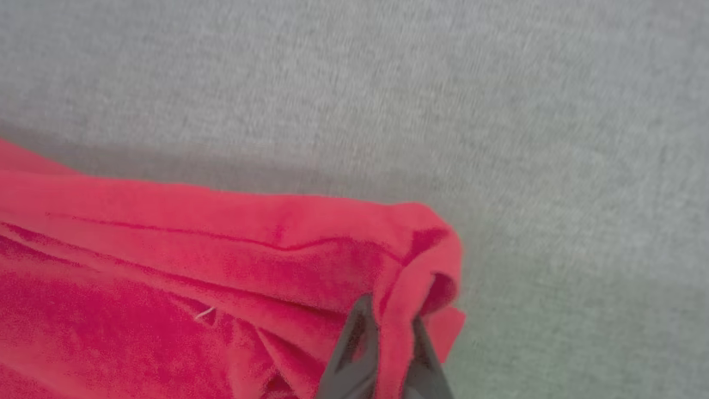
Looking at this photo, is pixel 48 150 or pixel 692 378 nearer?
pixel 692 378

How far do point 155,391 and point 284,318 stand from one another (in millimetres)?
61

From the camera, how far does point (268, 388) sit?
149mm

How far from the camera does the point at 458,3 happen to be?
182 millimetres

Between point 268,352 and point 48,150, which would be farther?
point 48,150

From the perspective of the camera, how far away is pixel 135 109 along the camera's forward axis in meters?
0.188

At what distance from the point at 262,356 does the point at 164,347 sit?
0.041 metres

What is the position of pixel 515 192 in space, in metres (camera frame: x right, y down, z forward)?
(0.062, -0.003, 0.160)

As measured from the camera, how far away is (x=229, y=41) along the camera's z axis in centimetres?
19.0

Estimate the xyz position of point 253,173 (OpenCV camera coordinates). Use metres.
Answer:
(-0.041, -0.010, 0.175)

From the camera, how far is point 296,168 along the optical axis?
0.568ft

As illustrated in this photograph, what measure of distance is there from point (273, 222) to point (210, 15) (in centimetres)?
10.8

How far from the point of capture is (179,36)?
19.4 centimetres

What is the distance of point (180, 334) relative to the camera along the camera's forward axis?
15.9 centimetres

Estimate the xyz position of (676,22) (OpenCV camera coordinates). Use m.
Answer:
(0.133, -0.073, 0.170)

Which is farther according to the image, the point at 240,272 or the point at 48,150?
the point at 48,150

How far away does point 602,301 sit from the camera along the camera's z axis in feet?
0.487

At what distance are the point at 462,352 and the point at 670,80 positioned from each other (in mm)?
136

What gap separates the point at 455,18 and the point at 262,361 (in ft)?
0.514

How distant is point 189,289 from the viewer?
6.00 inches

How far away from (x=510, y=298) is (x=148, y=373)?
5.49 inches
